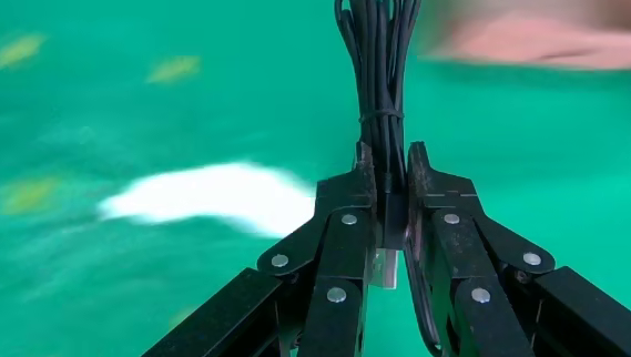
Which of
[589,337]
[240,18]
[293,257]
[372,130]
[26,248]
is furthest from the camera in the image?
[240,18]

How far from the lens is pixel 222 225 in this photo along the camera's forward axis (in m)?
0.25

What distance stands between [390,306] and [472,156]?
0.368 feet

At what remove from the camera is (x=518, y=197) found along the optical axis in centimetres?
31.3

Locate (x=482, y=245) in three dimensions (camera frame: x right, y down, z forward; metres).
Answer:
(0.036, 0.014, 0.101)

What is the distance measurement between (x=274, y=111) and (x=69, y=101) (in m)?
0.10

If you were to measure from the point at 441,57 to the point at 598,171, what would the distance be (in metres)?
0.15

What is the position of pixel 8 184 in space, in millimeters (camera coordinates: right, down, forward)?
(-136, 2, 227)

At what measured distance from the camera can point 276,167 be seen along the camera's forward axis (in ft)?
0.87

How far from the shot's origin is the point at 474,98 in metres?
0.32

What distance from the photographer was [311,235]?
111 mm

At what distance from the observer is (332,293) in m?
0.09

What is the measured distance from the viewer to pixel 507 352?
0.245 feet

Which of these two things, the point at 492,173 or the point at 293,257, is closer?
the point at 293,257

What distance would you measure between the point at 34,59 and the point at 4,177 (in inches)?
2.32

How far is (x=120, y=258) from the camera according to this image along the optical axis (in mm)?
233

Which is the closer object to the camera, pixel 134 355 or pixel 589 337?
pixel 589 337

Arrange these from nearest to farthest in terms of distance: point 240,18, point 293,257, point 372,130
point 293,257 < point 372,130 < point 240,18

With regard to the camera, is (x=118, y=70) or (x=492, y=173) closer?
(x=118, y=70)

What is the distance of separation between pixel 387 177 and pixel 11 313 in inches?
6.84

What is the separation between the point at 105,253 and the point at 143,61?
98 millimetres

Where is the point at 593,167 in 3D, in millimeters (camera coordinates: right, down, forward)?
(206, -7, 340)

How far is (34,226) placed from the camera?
8.90 inches
